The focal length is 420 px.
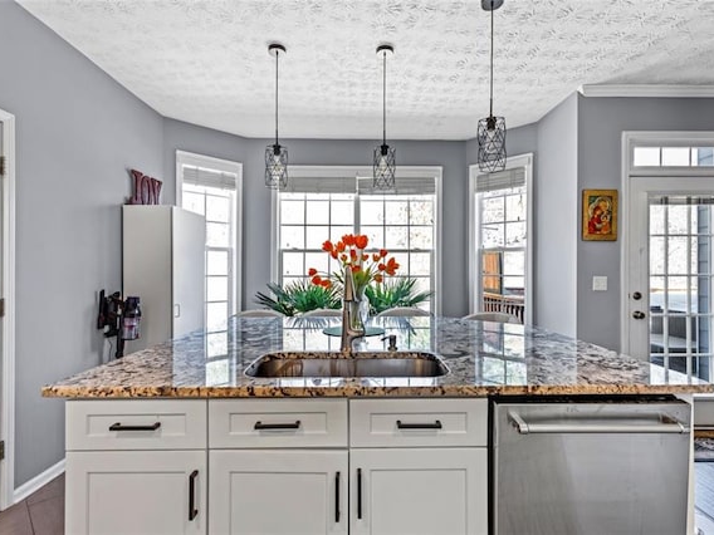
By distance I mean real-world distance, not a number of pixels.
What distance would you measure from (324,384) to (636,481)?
0.97 meters

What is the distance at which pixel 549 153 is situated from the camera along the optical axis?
383 centimetres

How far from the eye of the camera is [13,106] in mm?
2302

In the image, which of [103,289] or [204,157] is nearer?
[103,289]

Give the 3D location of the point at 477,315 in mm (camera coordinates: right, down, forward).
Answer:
(888, 357, 3079)

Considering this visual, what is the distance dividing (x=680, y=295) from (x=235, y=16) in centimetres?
380

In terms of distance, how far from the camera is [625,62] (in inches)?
115

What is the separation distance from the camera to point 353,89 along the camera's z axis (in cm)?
341

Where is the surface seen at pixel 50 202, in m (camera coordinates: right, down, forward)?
(-1.86, -0.39, 2.59)

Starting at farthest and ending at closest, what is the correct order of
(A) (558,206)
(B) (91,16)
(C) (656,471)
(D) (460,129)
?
(D) (460,129)
(A) (558,206)
(B) (91,16)
(C) (656,471)

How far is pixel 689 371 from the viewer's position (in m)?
3.32

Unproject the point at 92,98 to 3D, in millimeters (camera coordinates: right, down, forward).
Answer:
(-1868, -1196, 3008)

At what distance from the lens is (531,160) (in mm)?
4085

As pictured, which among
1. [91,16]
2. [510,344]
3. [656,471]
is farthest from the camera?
[91,16]

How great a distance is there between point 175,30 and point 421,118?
2255 mm

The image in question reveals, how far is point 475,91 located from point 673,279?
7.20 feet

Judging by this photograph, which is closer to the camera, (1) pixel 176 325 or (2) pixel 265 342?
(2) pixel 265 342

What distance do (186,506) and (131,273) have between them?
2507 millimetres

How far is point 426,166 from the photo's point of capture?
4644 millimetres

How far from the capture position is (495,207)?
4445 mm

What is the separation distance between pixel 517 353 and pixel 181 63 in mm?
2912

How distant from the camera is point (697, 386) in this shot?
123 centimetres
